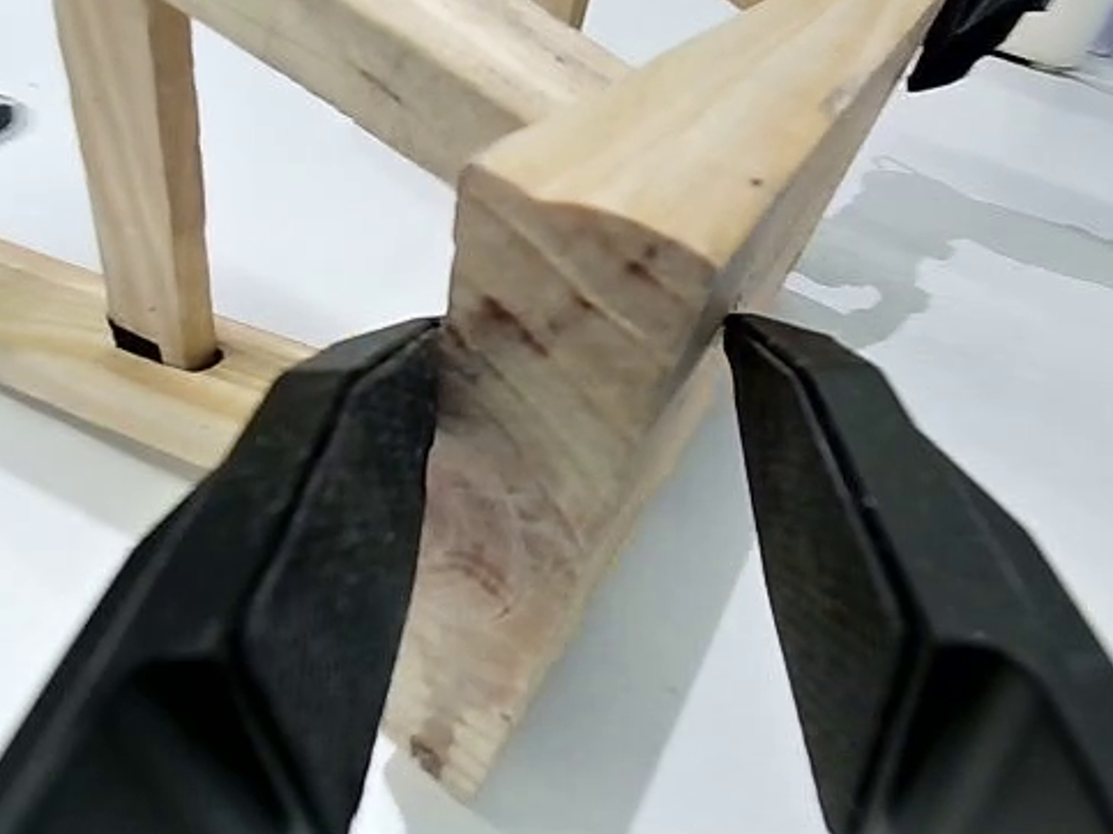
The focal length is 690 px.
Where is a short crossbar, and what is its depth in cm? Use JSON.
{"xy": [132, 178], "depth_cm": 16.3}
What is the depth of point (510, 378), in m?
0.088
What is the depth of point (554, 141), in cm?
8.4
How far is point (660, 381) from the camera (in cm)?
8.1
